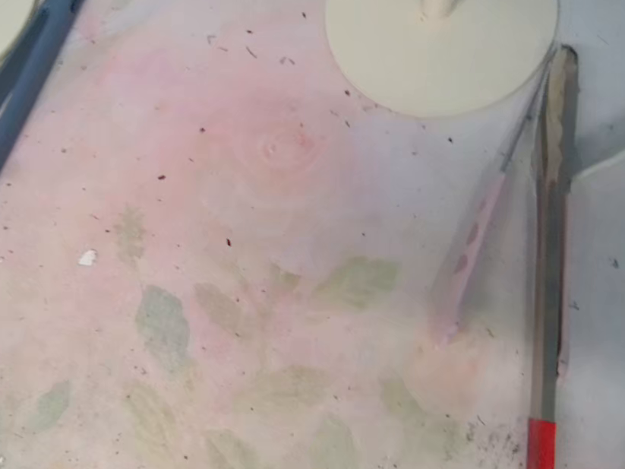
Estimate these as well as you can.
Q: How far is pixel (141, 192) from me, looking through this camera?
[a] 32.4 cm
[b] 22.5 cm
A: a
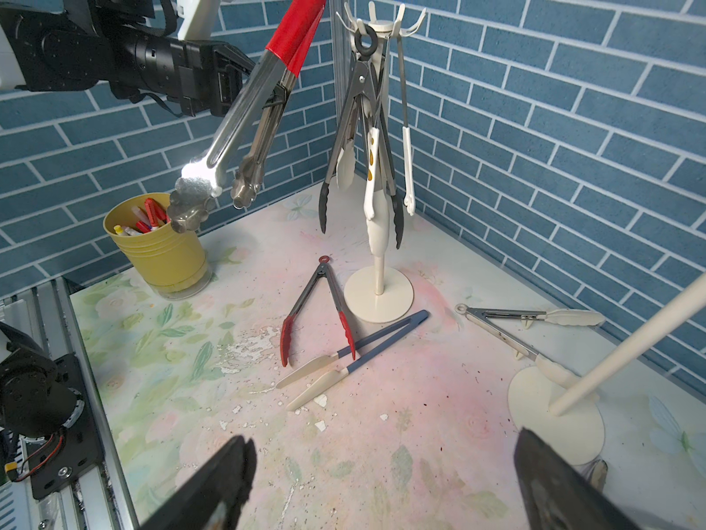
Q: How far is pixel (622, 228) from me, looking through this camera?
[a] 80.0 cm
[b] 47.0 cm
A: b
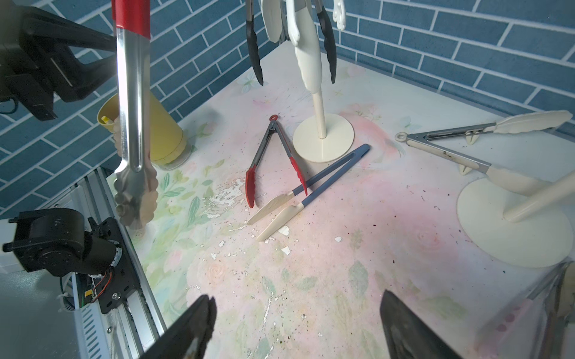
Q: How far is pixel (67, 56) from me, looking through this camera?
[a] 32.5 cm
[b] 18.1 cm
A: b
